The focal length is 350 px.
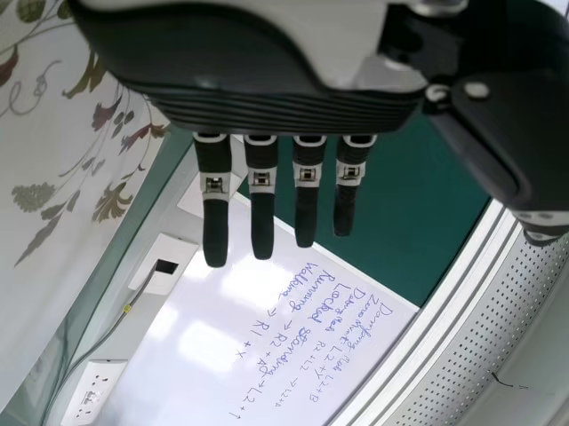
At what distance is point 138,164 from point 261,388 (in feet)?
2.020

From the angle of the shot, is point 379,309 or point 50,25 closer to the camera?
point 50,25

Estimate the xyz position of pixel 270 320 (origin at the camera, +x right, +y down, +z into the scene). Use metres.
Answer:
(-0.040, 0.236, 0.677)

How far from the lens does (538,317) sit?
856 millimetres

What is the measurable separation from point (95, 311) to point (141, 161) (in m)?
0.404

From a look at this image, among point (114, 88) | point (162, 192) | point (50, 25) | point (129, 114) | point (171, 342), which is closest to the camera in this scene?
point (50, 25)

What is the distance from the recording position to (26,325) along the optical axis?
224 mm

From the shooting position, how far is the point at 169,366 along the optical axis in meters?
0.674

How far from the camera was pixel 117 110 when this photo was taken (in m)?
0.192

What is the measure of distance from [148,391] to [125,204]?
1.981 feet

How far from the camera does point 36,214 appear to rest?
16.8 cm

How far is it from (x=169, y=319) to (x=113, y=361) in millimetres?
155

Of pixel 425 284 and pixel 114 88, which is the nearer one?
pixel 114 88

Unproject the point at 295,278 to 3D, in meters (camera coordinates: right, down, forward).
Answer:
(0.009, 0.146, 0.674)

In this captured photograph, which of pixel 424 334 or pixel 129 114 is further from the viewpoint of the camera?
pixel 424 334

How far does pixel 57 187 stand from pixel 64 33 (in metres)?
0.100

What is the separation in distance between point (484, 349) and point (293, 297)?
587mm

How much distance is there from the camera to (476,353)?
81.7cm

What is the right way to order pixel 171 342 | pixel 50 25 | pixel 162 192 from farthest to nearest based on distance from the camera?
pixel 171 342, pixel 162 192, pixel 50 25

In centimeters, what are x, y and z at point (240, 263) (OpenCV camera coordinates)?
(-9.5, 11.3, 65.1)

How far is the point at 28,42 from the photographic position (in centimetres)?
9.8

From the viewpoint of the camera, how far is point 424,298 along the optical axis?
2.458 ft

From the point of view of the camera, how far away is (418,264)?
0.735 metres
